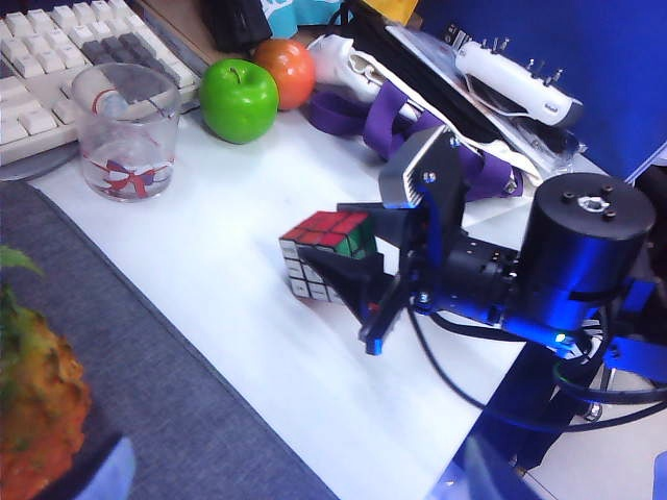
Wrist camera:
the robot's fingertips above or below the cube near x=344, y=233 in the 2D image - below
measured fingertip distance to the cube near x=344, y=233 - 277 mm
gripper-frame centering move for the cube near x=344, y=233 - 8 mm to the right; 86 mm down
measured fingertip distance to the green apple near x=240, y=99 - 421 mm
